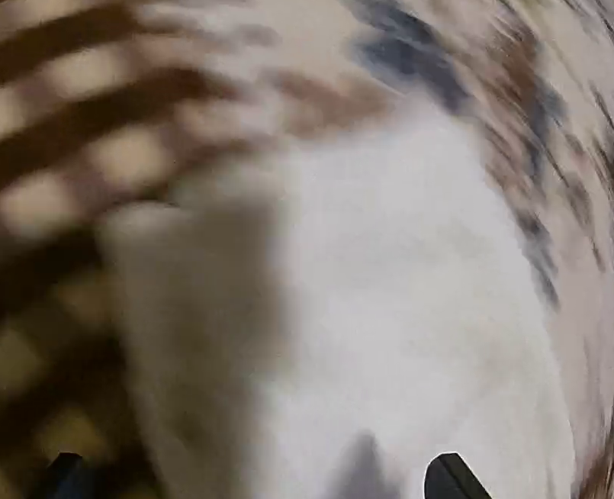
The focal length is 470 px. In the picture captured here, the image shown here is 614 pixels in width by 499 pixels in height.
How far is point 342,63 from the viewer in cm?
19.1

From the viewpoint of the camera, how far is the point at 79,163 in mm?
115

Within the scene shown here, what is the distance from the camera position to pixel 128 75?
0.419 feet

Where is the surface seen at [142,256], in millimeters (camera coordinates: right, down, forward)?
(-44, 1, 121)

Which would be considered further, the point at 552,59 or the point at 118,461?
the point at 552,59

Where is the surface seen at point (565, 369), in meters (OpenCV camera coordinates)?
(0.191, 0.079, 0.294)

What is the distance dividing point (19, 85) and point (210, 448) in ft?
0.382

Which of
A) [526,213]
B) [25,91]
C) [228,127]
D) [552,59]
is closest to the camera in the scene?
[25,91]

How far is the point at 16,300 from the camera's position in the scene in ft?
0.326

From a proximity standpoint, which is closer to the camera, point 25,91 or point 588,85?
point 25,91

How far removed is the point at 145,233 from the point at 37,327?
39 millimetres

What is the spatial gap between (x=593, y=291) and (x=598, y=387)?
85 millimetres

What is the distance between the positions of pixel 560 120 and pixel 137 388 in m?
0.414

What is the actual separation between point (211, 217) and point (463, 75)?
0.206m

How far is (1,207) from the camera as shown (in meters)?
0.100

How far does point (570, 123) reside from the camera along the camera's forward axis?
1.302 feet

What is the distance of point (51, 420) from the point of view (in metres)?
0.099

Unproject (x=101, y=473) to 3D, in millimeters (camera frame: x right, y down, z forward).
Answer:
(-54, 58, 104)

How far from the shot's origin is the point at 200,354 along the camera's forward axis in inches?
4.87

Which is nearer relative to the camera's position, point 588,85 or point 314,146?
point 314,146

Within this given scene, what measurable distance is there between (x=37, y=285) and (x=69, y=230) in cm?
1.7

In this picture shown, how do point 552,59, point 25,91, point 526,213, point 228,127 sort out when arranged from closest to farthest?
point 25,91 → point 228,127 → point 526,213 → point 552,59

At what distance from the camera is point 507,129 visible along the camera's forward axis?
29.1 cm
